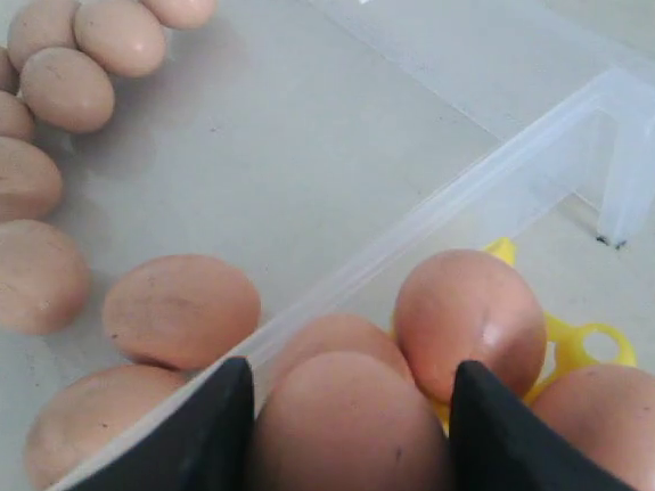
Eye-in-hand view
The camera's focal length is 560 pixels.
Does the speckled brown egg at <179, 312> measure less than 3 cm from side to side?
No.

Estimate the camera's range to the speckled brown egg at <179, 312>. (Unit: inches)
Around 8 in.

